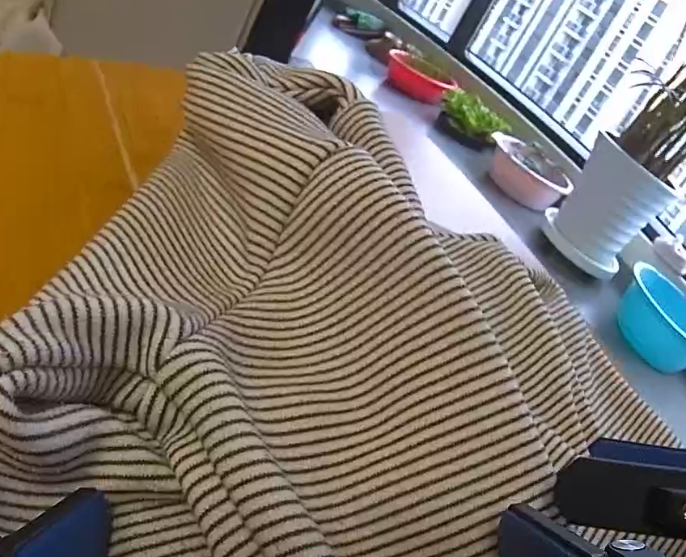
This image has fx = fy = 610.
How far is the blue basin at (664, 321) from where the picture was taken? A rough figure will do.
approx. 158 centimeters
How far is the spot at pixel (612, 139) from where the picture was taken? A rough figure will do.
approx. 176 centimeters
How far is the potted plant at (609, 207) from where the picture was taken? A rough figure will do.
approx. 173 centimeters
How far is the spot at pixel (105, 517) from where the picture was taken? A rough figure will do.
approx. 12 centimeters
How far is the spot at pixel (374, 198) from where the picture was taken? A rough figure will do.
approx. 21 centimeters
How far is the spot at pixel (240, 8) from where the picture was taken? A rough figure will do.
approx. 64 centimeters
